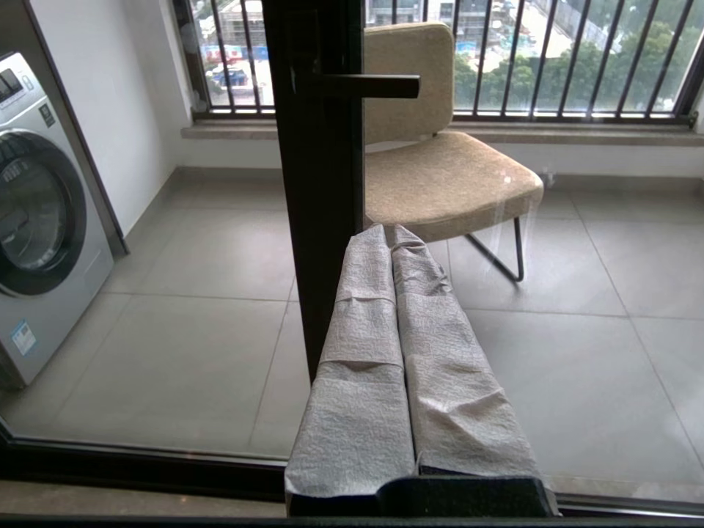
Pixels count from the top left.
Q: closer one? the small blue-and-white sticker at column 23, row 336 / the black lever handle at column 365, row 86
A: black lever handle
Q: What depth does the camera see the surface at column 399, row 136 at, in feet? Digits only.
A: 5.8
Q: Which is closest to the camera between the surface at column 72, row 456 and the surface at column 258, row 353?
A: surface at column 72, row 456
